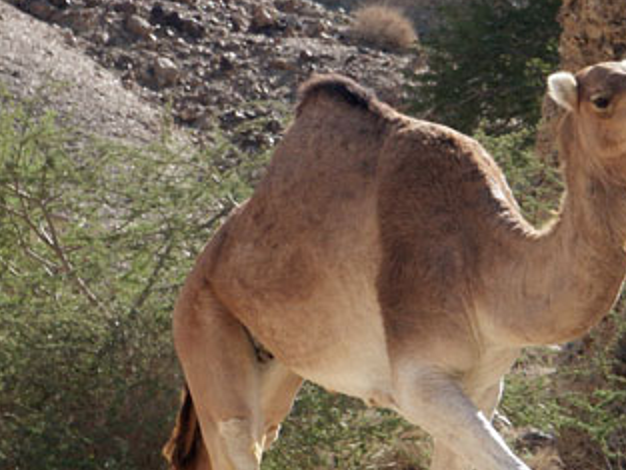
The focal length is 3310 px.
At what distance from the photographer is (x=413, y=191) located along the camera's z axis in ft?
41.9

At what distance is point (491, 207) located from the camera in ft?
41.4

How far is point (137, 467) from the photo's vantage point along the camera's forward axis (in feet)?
63.7

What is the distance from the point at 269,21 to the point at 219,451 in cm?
5186

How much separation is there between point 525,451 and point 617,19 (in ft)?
28.7

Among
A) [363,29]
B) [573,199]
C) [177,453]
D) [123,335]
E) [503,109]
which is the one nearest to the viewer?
[573,199]

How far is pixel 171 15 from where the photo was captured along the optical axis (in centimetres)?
6330

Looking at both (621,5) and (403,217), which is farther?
(621,5)

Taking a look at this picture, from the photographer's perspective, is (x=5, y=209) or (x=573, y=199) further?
(x=5, y=209)

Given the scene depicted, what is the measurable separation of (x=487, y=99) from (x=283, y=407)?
3220 centimetres

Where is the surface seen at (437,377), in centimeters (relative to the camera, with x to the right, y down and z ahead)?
(45, 51, 1197)

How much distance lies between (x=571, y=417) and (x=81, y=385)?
4.08m

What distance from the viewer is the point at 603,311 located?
11776mm

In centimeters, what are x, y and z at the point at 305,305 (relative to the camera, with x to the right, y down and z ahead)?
(-3, 28, 1312)

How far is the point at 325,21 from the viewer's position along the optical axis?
66.7 metres

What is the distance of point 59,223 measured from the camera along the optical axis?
23.8 m

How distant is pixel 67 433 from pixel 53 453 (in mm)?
139

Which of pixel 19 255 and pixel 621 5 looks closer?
pixel 19 255

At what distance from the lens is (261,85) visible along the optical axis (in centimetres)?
6023

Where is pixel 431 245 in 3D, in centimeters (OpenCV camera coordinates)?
(44, 4, 1246)

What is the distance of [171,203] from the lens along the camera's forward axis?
2184cm

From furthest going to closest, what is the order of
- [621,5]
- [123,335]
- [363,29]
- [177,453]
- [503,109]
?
[363,29], [503,109], [621,5], [123,335], [177,453]

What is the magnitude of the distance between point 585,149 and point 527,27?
35.7 m
